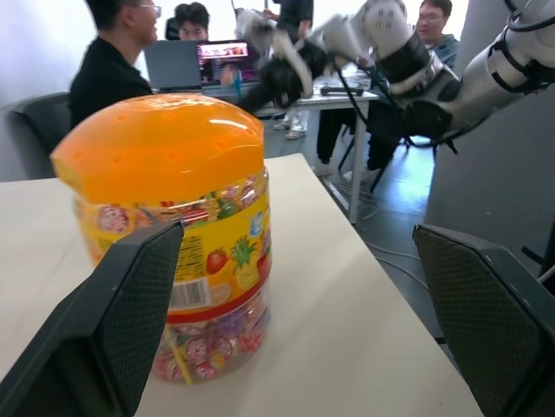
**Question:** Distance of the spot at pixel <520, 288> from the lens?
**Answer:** It's roughly 6.3 cm from the lens.

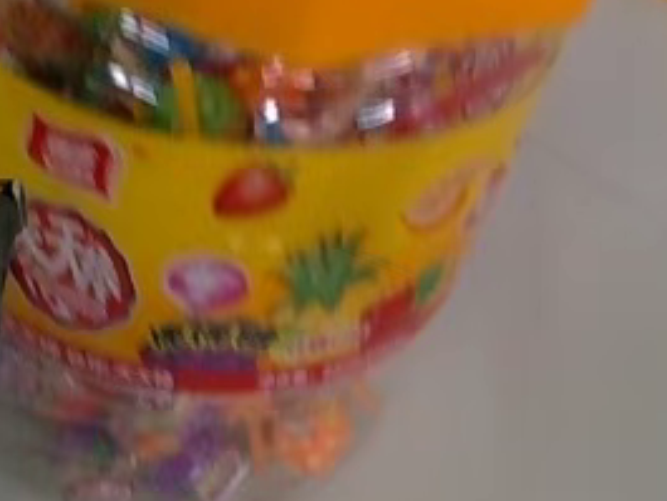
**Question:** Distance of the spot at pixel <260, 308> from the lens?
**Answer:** It's roughly 19.2 cm from the lens.

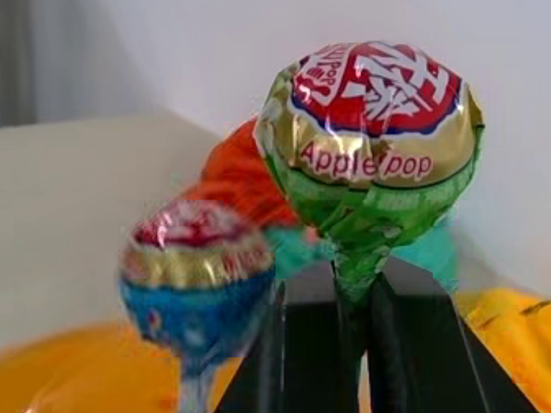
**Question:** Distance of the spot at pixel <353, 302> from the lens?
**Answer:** It's roughly 8.8 cm from the lens.

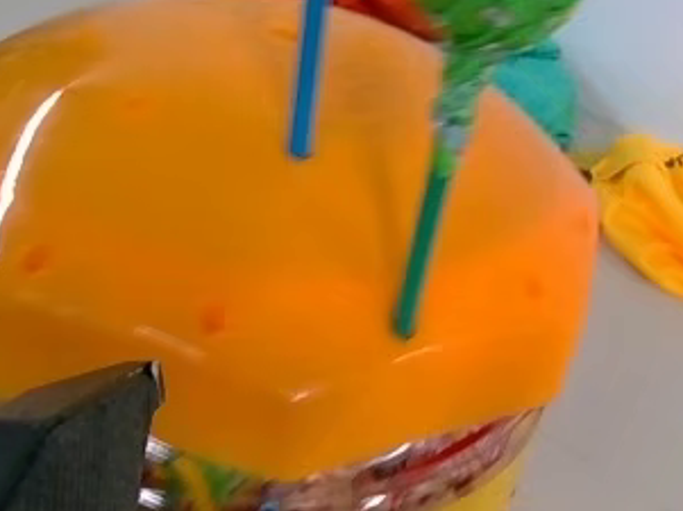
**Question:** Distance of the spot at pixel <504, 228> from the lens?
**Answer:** It's roughly 16.4 cm from the lens.

